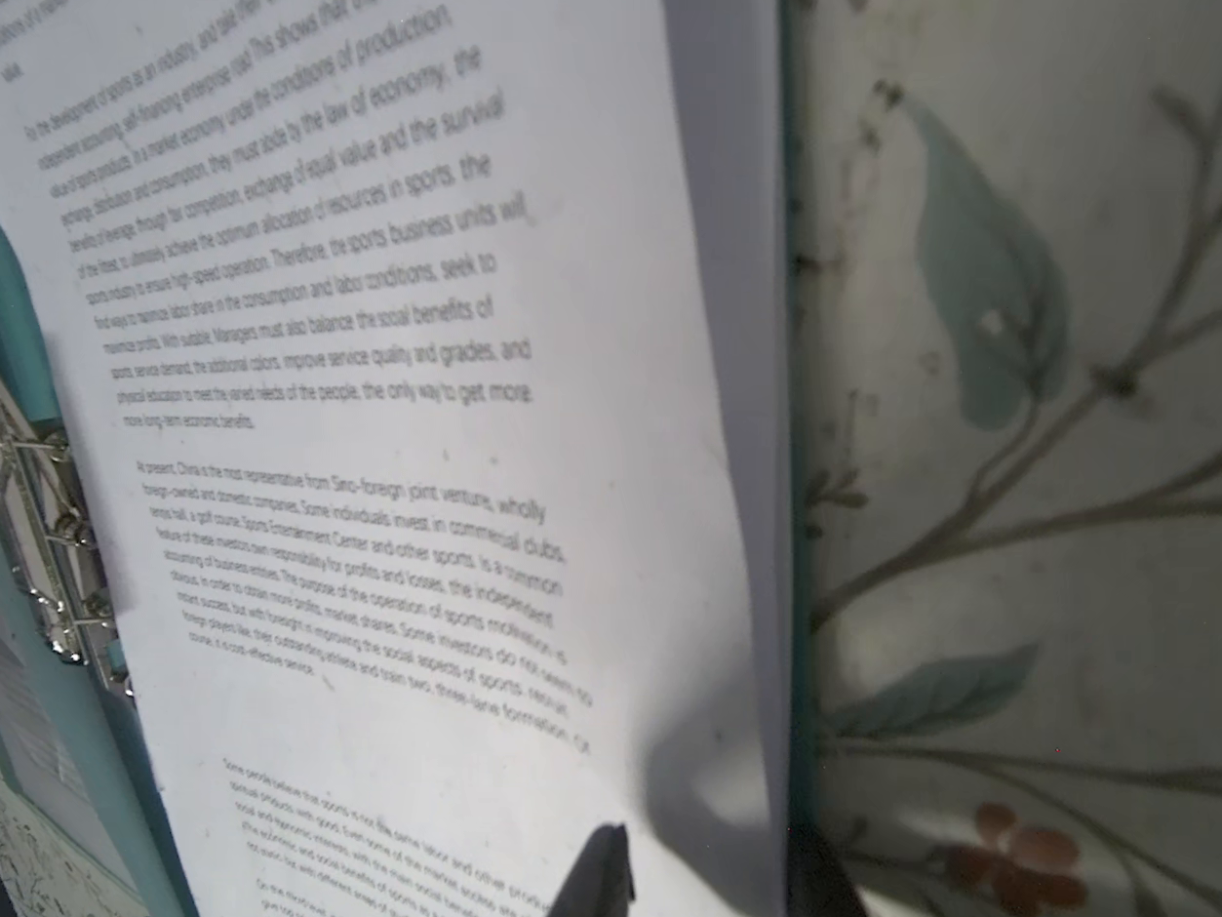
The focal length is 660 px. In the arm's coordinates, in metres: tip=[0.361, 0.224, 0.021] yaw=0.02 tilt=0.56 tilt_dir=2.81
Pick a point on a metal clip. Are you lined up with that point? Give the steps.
Metal clip: at (35, 496)
Spot straight below the gripper: (715, 841)
Error right in the picture ≈ -0.210 m
Error up in the picture ≈ 0.021 m
Picture right, in the arm's axes = (cos(yaw), sin(yaw)) = (cos(0.02), sin(0.02)) = (1.000, 0.020)
Picture up, in the arm's axes = (-sin(yaw), cos(yaw)) = (-0.020, 1.000)
Move = error right × picture right + error up × picture up = -0.210 × (1.000, 0.020) + 0.021 × (-0.020, 1.000) = (-0.210, 0.017) m
Target = tip + move = (0.361, 0.224) + (-0.210, 0.017) = (0.151, 0.241) m
Distance to move = √((-0.210)² + 0.017²) = 0.211 m
Lined up (within 0.02 m)? 0.211 ≥ 0.02, so no
